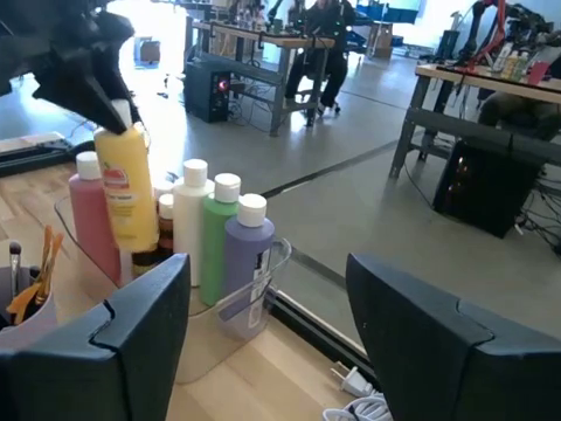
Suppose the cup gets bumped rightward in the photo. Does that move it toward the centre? Yes
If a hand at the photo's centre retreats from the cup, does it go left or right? Right
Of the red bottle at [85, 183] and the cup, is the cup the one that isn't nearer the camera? No
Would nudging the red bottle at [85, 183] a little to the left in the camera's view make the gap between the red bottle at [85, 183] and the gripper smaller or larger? Larger
